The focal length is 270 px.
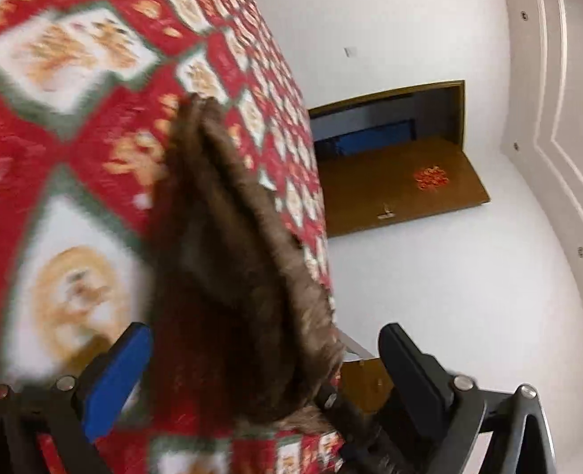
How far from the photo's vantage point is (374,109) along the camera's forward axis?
11.971ft

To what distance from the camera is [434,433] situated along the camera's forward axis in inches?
2.47

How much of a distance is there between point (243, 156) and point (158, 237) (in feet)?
0.592

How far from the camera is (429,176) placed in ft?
7.929

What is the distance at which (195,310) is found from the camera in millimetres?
157

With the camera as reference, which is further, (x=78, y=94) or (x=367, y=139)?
(x=367, y=139)

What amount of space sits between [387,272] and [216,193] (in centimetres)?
226.2

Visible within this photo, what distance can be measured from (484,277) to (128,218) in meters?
2.488

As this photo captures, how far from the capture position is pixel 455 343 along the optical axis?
1.736 metres

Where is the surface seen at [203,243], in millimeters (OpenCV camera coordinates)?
(-60, 4, 180)

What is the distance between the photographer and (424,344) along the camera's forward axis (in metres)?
1.823

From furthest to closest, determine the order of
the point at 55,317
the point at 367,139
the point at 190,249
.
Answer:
the point at 367,139, the point at 190,249, the point at 55,317

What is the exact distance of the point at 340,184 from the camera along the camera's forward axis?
2.761 m

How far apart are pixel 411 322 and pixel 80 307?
222.2cm

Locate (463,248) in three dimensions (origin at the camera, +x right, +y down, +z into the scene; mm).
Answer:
(1524, 82, 2066)

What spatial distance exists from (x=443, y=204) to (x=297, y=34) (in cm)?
189.5

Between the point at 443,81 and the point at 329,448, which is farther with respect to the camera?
the point at 443,81

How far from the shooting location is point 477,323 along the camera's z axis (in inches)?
68.29

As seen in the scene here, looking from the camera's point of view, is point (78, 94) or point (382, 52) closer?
point (78, 94)

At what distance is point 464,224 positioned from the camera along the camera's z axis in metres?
2.163

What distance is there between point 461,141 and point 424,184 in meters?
0.760

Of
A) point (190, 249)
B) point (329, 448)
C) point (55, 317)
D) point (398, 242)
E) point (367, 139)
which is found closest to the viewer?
point (55, 317)

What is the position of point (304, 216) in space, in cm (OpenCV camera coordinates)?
(2.6, -3.9, 53.1)
